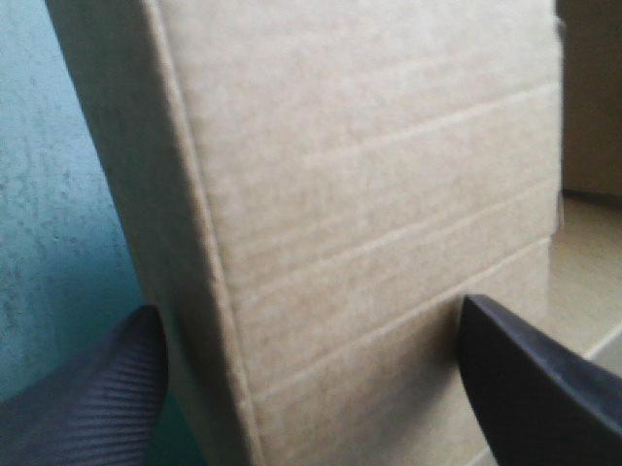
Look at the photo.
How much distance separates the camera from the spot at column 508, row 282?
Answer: 13.2 centimeters
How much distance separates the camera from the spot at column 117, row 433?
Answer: 9.2 centimeters
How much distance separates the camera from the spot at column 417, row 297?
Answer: 11.1 centimeters
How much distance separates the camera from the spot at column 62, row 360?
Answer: 30.0 centimeters
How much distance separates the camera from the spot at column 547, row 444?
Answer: 8.0 centimeters
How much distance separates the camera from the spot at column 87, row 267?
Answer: 32.6 centimeters
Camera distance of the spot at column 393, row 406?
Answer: 11.3 centimeters
